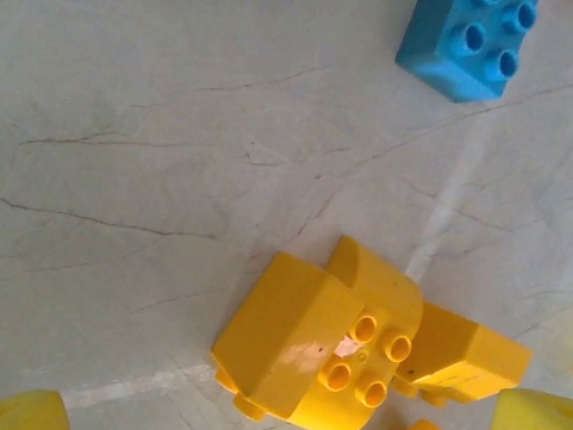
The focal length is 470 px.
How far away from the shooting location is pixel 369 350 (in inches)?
5.66

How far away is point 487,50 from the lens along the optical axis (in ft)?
0.487

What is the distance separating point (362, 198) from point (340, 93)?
0.115 feet

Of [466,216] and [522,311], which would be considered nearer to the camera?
[466,216]

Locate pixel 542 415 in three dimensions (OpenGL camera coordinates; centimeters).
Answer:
(4.2, -3.3, -7.6)

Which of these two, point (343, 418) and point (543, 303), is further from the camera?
point (543, 303)

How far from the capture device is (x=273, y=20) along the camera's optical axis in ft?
0.451

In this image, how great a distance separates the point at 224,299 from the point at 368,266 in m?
0.046

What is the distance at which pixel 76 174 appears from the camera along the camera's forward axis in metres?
0.119

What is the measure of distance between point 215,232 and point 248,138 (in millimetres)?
29

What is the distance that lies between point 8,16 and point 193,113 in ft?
0.158

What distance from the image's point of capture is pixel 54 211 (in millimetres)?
118

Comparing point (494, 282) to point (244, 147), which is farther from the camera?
point (494, 282)

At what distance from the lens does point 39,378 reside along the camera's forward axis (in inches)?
4.74

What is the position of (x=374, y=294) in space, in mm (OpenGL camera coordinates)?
(27, -24, -141)

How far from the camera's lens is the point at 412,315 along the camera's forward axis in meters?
0.150

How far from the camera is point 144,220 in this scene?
128 millimetres
